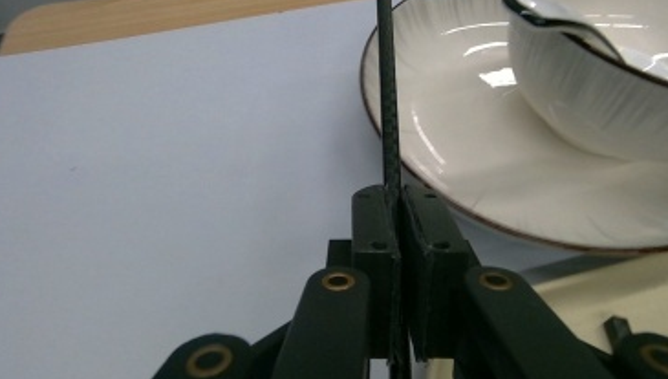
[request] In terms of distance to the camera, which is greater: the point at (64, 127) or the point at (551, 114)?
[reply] The point at (64, 127)
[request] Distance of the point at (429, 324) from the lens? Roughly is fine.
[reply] Around 7 cm
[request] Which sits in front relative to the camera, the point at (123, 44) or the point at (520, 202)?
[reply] The point at (520, 202)
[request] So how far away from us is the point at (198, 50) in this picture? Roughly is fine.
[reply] Around 25 cm
